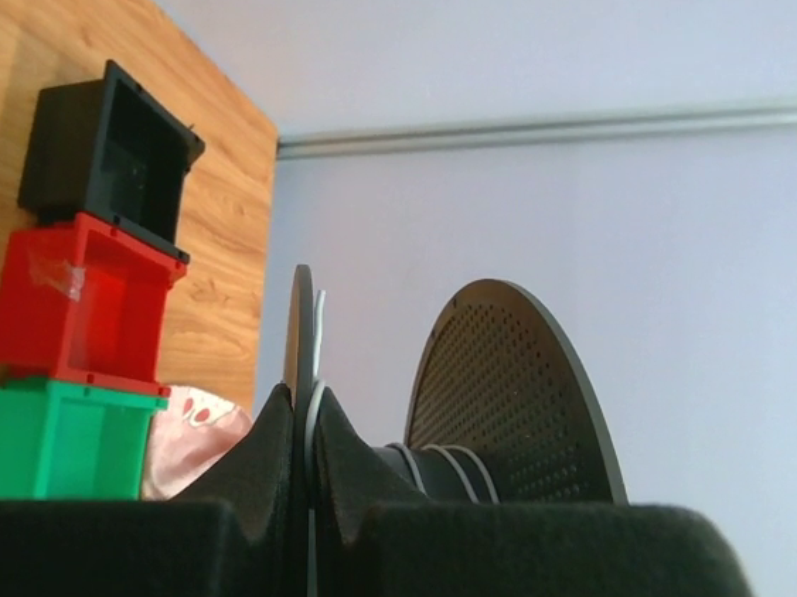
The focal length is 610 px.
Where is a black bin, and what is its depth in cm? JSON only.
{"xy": [145, 143], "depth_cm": 57.7}
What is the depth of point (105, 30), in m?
0.563
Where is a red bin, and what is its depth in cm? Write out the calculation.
Pixel: (65, 348)
Edge pixels: (76, 382), (100, 221)
Apparent size = √((100 − 76)² + (382 − 221)²) = 163 px
True size ≈ 11.9 cm
Depth = focal length × true size ÷ apparent size = 610 × 11.9 ÷ 163 = 44.5 cm
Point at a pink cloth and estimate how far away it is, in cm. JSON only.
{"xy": [203, 425], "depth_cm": 71.7}
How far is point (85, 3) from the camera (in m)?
0.538
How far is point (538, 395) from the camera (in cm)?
16.0
